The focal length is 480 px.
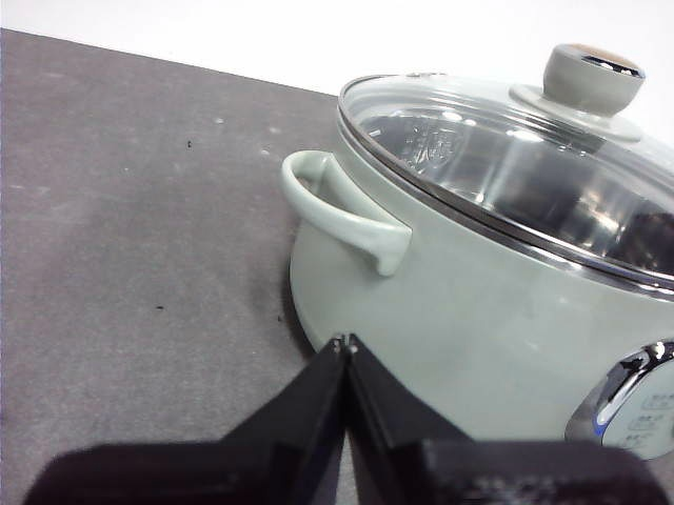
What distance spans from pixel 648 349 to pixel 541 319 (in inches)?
1.83

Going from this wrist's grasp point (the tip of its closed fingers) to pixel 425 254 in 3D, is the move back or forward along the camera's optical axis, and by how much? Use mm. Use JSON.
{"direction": "forward", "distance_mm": 69}

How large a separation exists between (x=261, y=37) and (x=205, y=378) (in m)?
0.597

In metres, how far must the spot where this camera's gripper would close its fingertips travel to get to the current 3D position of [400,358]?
0.103

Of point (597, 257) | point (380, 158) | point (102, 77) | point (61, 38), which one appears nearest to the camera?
point (597, 257)

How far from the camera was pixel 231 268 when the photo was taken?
1.154 feet

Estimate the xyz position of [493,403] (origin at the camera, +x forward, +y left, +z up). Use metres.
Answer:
(0.215, -0.066, -0.067)

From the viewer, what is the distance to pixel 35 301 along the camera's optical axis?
0.929 ft

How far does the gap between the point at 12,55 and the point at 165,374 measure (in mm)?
529

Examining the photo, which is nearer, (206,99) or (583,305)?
(583,305)

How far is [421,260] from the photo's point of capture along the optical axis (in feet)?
0.671

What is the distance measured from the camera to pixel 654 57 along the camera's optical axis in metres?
0.838

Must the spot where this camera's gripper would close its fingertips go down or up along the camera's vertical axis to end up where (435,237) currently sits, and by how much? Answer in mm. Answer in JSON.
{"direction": "up", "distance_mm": 33}

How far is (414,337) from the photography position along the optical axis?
8.65 inches

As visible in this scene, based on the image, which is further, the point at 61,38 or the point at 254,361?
the point at 61,38

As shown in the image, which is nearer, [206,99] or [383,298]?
[383,298]

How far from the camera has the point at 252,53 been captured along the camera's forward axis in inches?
28.67

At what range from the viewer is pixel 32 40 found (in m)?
0.631

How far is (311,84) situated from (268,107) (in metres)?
0.158

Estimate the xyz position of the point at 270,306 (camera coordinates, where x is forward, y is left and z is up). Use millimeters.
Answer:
(329, 52, -37)

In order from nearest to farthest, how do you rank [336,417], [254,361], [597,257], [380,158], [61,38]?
[336,417] → [597,257] → [380,158] → [254,361] → [61,38]

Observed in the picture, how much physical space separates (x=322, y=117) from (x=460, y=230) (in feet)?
1.685

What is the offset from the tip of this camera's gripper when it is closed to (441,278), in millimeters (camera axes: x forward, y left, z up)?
(69, -41, 16)

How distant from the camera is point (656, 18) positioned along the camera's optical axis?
2.599 feet

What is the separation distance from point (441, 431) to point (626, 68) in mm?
230

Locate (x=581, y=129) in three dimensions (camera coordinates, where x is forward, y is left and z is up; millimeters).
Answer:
(250, -123, 64)

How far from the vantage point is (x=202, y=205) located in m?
0.409
